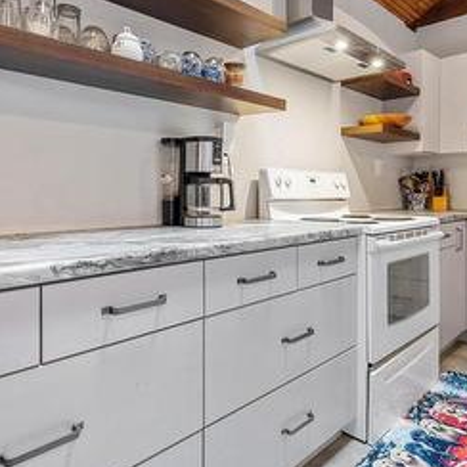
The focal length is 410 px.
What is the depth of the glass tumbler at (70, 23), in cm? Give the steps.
Endpoints: (69, 3), (68, 42)
Physical size ≈ 14.0 cm
Apparent size = √((69 - 68)² + (42 - 3)²) = 39 px
Distance = focal length · physical size / apparent size = 410 · 14.0 / 39 = 147.2 cm
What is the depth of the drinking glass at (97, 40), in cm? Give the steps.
Endpoints: (80, 40), (109, 40)
Physical size ≈ 11.0 cm
Apparent size = 109 - 80 = 29 px
Distance = focal length · physical size / apparent size = 410 · 11.0 / 29 = 155.5 cm
